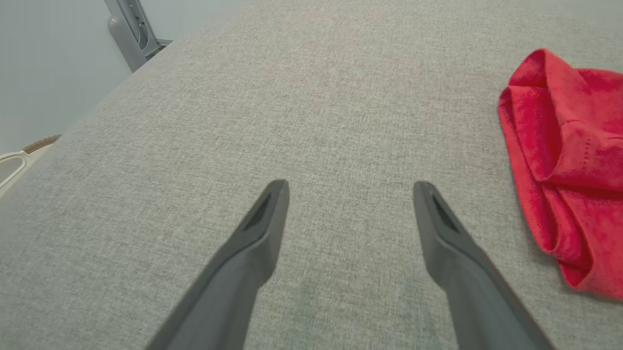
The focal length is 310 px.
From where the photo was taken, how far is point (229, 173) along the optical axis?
0.19 metres

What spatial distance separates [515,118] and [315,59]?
0.507 feet

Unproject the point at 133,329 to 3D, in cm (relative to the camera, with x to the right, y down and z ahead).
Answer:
(-7.8, 6.8, 14.5)

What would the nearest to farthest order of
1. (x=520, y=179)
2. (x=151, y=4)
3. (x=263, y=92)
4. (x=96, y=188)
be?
(x=520, y=179) < (x=96, y=188) < (x=263, y=92) < (x=151, y=4)

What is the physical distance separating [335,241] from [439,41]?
199 mm

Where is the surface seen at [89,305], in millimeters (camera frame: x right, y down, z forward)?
(-103, 61, 154)

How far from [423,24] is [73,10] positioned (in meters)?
0.65

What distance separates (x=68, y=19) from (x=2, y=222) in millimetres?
562

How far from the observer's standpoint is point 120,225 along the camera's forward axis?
0.576ft

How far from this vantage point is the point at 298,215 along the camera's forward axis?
0.534ft

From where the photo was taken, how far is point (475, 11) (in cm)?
28.7

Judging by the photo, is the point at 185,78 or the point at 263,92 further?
the point at 185,78

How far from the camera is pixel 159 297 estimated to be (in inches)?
5.93

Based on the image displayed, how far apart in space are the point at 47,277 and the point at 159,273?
0.203 ft

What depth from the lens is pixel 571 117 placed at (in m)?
0.14

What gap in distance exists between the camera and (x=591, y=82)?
0.16 metres

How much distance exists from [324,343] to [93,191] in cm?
16.0

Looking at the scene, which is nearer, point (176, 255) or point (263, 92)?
point (176, 255)

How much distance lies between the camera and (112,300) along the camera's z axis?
154 mm

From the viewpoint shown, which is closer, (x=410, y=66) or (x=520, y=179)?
(x=520, y=179)

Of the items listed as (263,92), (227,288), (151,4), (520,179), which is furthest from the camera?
(151,4)

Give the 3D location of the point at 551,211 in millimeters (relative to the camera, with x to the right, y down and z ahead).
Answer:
(111, 17, 133)

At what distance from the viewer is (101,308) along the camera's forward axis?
0.15 metres
